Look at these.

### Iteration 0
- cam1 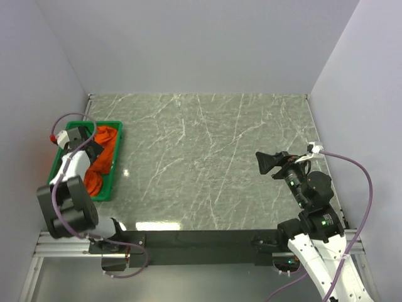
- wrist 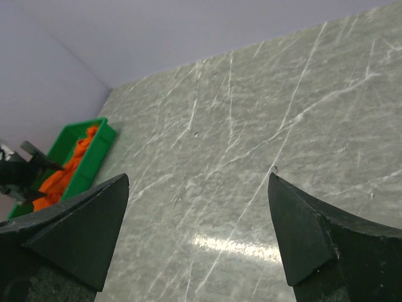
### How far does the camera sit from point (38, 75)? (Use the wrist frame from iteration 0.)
0.808 meters

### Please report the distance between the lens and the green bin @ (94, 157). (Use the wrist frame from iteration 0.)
0.703 meters


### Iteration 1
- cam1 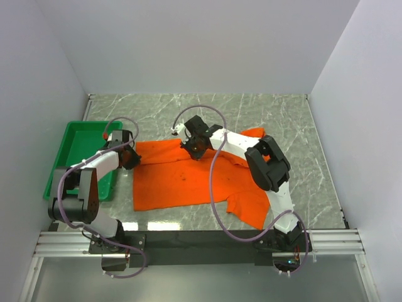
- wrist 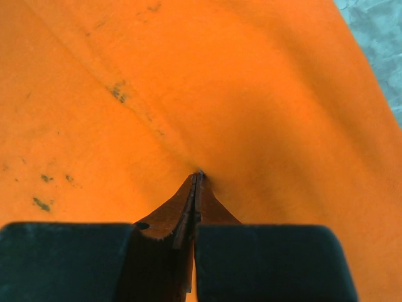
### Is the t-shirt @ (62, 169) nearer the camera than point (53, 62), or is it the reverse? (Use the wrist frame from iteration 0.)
the t-shirt @ (62, 169)


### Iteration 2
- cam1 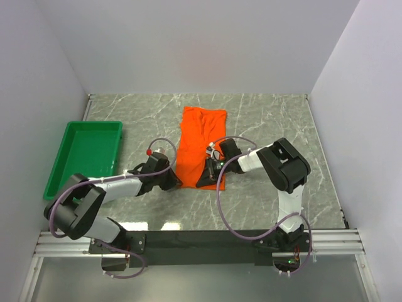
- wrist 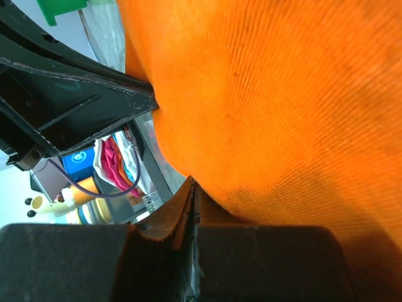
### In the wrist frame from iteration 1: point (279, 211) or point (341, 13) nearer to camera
point (341, 13)

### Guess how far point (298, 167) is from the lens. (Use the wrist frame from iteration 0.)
0.411 meters

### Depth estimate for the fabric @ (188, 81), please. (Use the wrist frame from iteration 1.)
0.129 meters

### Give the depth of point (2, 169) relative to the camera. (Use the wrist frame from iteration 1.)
0.152 meters

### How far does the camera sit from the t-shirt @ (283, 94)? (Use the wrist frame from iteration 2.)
0.065 meters

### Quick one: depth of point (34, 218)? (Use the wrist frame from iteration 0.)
0.082 meters

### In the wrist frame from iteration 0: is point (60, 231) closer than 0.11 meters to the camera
yes

